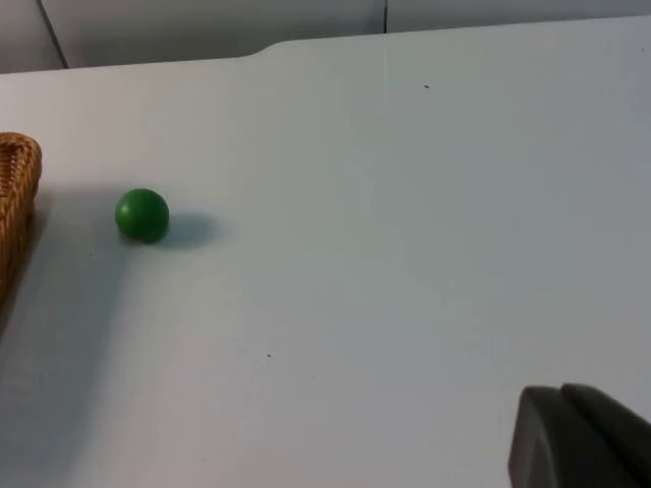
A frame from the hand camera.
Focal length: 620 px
Estimate where the green ball is relative to the camera in 3D, returning x, y, z in mm with axes x right, y down, z forward. [-148, -41, 503]
